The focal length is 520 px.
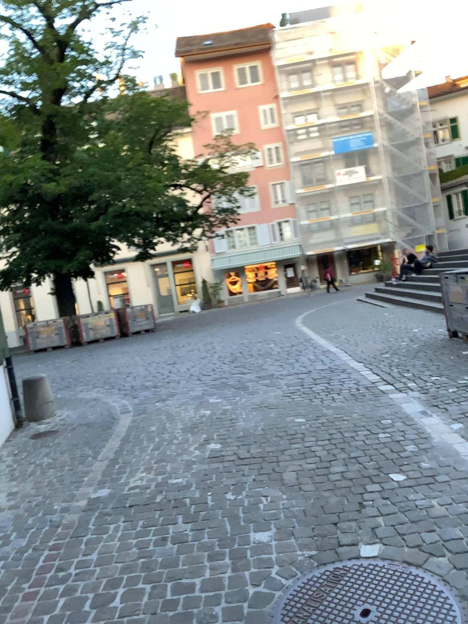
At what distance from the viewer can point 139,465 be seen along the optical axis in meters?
3.86

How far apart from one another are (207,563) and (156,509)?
723mm

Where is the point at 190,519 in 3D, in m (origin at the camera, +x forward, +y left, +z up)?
(2.93, 0.24, -1.20)

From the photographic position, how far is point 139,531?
113 inches

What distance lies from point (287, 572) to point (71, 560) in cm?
113

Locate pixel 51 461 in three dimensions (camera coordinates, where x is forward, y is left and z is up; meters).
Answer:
(4.17, 1.45, -1.24)

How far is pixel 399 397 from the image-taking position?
4.80 meters

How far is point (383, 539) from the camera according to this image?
2.47 m

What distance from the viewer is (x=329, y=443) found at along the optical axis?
3.87 meters

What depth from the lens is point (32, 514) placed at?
128 inches

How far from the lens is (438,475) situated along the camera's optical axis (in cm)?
307

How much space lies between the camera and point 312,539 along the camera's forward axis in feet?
8.41

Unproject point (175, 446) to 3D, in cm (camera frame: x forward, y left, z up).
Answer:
(418, 46, -113)

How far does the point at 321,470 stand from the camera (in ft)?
11.1

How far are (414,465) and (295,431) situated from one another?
117cm
